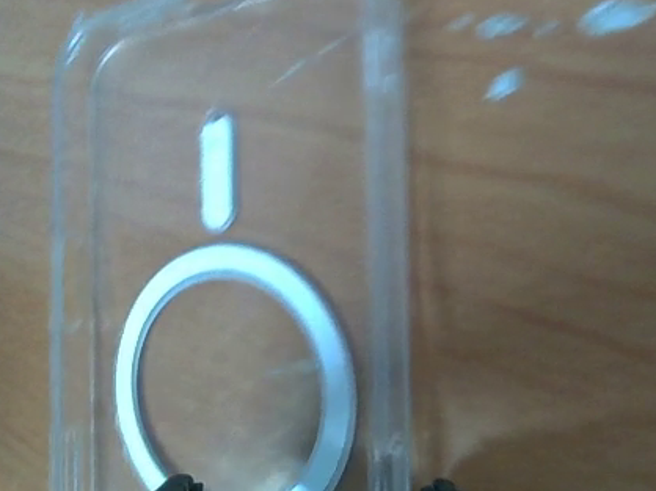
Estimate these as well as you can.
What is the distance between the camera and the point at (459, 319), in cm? approximately 9.6 cm
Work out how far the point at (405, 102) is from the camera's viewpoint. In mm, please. approximately 102 mm
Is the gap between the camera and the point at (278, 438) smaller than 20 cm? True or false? true
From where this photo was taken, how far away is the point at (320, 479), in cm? approximately 10.5 cm
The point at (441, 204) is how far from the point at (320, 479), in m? approximately 0.051 m
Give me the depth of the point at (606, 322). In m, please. approximately 0.086 m
